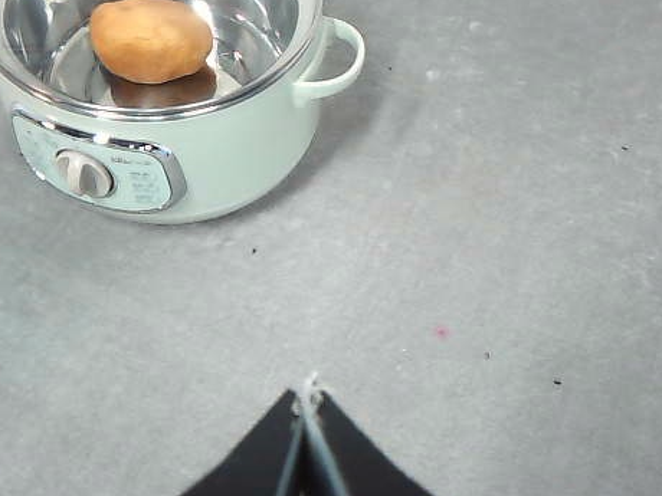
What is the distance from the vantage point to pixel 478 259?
526 mm

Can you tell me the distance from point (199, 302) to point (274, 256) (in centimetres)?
7.0

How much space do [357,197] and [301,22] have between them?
15.0 cm

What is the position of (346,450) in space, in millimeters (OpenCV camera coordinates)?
(2, 32, 100)

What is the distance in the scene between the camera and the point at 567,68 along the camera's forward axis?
64.3 cm

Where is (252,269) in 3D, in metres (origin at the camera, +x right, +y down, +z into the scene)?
(-0.061, 0.017, 0.505)

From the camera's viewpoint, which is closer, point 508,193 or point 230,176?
point 230,176

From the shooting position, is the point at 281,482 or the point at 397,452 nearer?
the point at 281,482

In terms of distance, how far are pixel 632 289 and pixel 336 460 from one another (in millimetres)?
488

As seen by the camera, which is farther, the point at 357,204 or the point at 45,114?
the point at 357,204

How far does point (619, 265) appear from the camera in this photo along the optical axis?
20.98 inches

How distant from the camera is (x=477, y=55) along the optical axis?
644 mm

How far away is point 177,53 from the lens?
19.62 inches

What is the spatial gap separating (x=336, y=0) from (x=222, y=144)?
30.4 centimetres

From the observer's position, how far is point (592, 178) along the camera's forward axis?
577mm

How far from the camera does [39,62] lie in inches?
19.42

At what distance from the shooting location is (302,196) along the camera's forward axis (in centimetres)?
54.5
